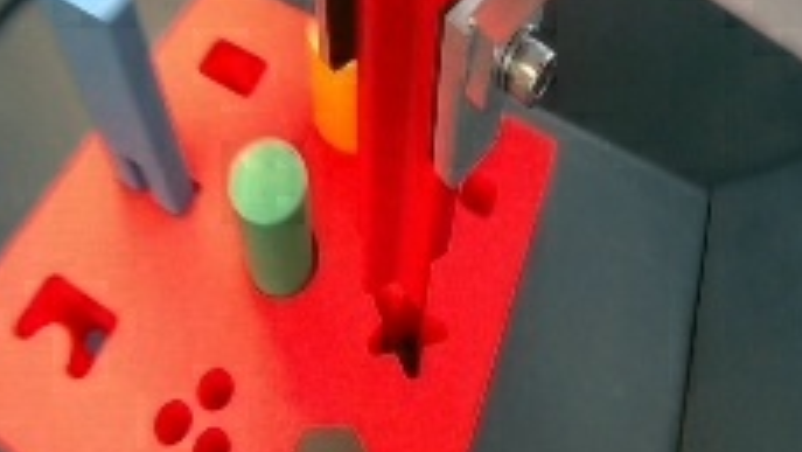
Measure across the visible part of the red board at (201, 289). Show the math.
Physical size ≈ 23.2 cm
Edges: (39, 206), (475, 430)
Size in pixels = √((475 − 39)² + (430 − 206)²) = 490 px
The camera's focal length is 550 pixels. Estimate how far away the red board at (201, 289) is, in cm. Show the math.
Depth = focal length × physical size / size in pixels = 550 × 23.2 / 490 = 26.0 cm
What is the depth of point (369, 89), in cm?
14.2
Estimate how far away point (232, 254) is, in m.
0.273
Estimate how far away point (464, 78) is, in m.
0.115
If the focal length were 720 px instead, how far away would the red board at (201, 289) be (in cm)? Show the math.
Depth = focal length × physical size / size in pixels = 720 × 23.2 / 490 = 34.1 cm
